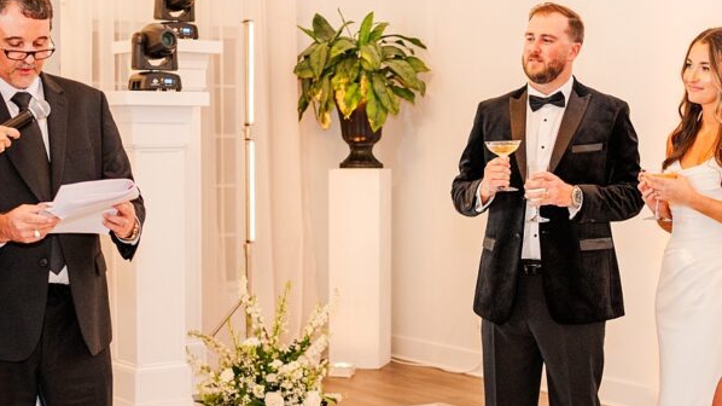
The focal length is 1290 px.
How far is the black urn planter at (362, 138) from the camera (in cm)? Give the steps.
Edges: (360, 107), (360, 169)
Physical size ~ 36.5 cm
Size in pixels = 169 - 107 = 62 px
Depth = focal length * physical size / size in pixels = 1290 * 36.5 / 62 = 759.4 cm
